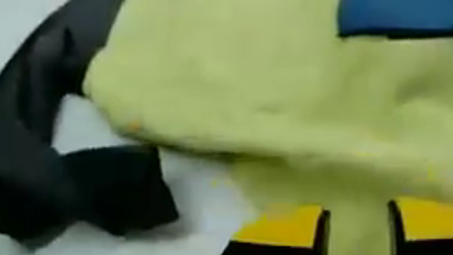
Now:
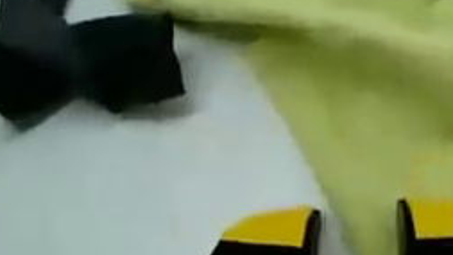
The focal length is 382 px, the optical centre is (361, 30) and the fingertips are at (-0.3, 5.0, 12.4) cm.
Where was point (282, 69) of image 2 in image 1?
[266, 185]
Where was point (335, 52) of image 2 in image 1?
[313, 172]
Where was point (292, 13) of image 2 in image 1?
[267, 142]
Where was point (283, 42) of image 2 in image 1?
[263, 164]
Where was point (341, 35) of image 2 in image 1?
[315, 159]
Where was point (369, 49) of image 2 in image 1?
[344, 169]
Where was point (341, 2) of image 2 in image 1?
[311, 119]
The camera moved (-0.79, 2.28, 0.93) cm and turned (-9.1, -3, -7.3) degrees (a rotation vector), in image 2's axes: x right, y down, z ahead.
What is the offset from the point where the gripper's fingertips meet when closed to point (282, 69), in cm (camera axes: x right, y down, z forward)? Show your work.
In image 1: (266, 185)
Lens distortion: too large to triangulate
Depth ≈ 15.3 cm
Right of the camera = (x − centre x) × depth ÷ focal length = (282 − 361) × 15.3 ÷ 382 = -3.2 cm
Down from the camera = (y − centre y) × depth ÷ focal length = (69 − 30) × 15.3 ÷ 382 = 1.6 cm
Offset = (right, down, depth) − fingertips = (-3.2, 1.6, 15.3) − (-0.3, 5.0, 12.4) = (-2.9, -3.4, 2.9) cm
Between the fingers? no
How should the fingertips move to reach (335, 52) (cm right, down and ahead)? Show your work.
In image 1: (313, 172)
Lens distortion: too large to triangulate
Depth ≈ 14.6 cm
Right of the camera = (x − centre x) × depth ÷ focal length = (335 − 361) × 14.6 ÷ 382 = -1.0 cm
Down from the camera = (y − centre y) × depth ÷ focal length = (52 − 30) × 14.6 ÷ 382 = 0.8 cm
Offset = (right, down, depth) − fingertips = (-1.0, 0.8, 14.6) − (-0.3, 5.0, 12.4) = (-0.7, -4.2, 2.2) cm
Between the fingers? no
